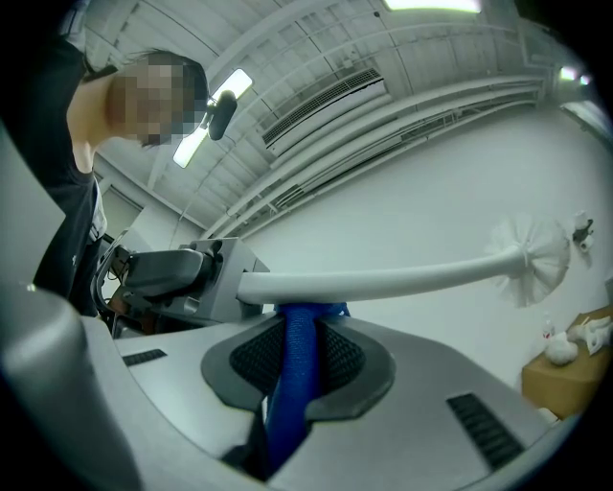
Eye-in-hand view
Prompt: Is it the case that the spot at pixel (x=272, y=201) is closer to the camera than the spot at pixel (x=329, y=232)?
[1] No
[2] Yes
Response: 1

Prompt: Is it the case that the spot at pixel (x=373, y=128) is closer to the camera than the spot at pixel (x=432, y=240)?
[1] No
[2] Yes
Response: 1

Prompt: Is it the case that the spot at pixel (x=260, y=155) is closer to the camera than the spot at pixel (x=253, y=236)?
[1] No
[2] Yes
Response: 2

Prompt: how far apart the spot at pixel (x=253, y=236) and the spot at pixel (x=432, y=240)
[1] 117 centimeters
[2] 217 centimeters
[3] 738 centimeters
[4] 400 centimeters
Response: 2

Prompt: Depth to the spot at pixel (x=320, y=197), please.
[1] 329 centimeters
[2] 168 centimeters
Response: 2

